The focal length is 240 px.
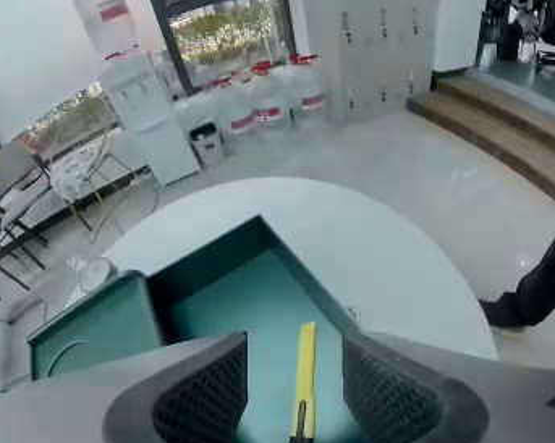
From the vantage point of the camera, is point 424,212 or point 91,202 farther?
point 91,202

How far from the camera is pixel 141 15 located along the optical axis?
5.085 feet

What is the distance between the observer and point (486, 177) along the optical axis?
1214 millimetres

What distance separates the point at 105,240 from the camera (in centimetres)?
164.0

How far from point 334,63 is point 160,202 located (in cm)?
168.7

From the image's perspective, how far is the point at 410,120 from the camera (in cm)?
184.5

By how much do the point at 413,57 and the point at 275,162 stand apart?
60.36 inches

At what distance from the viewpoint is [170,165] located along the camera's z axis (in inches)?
70.69

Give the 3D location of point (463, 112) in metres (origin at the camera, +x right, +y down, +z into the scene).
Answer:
(1.530, -0.908, 1.586)

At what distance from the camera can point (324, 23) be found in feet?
4.842

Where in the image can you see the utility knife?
[303,383]

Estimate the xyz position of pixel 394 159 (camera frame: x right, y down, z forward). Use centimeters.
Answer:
(80.1, -43.2, 154.0)

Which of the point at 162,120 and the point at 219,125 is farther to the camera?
the point at 219,125

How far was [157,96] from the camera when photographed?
144.5cm

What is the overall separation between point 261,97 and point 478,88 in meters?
2.010

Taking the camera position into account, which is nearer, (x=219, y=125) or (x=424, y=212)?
(x=424, y=212)

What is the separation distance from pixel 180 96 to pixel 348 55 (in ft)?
5.118

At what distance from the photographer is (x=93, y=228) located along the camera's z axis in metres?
1.779
